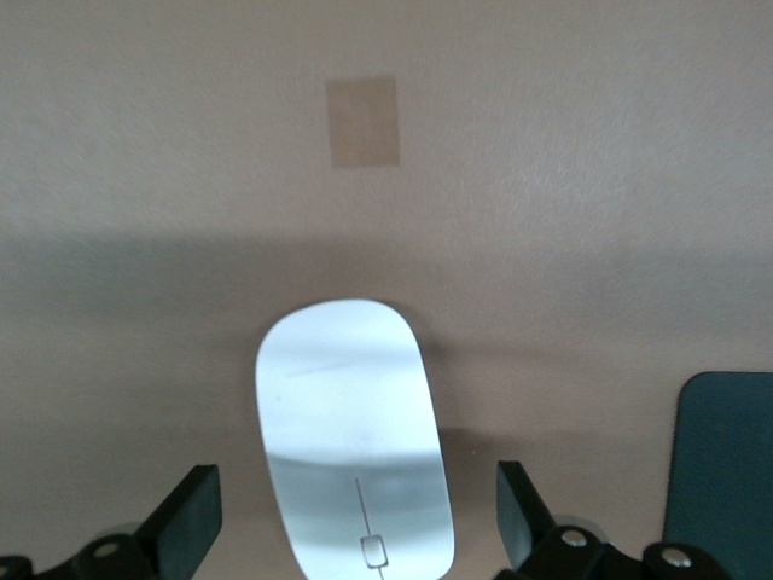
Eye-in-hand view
How far above or below the gripper's pointing line is the white oval mouse near [353, 436] in the wrist camera image?
Answer:
up by 0.5 inches
sideways offset the white oval mouse near [353, 436] vs gripper
Answer:
left by 0.1 inches
